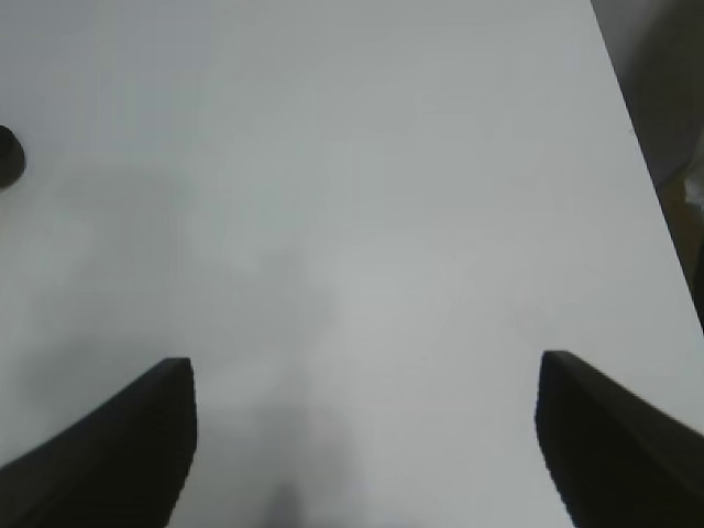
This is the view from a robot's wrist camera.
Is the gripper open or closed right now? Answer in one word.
Open
How far is the spot at pixel (370, 312) from where the picture was taken? Use m. Answer in JSON.
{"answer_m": 0.378}
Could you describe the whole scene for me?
The view is mostly a smooth, pale grey surface with soft reflections, and two dark gripper fingers reach in from the bottom corners. A small dark rounded thing is cut off at the left edge. Past the surface's slanted right edge there is a darker area.
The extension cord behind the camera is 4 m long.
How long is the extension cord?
4 m long
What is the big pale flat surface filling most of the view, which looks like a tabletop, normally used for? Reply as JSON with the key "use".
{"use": "placing things on and working at"}
Distance from the spot at pixel (370, 312) to the spot at pixel (384, 34)? Use m. Answer in JSON.
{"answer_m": 0.267}
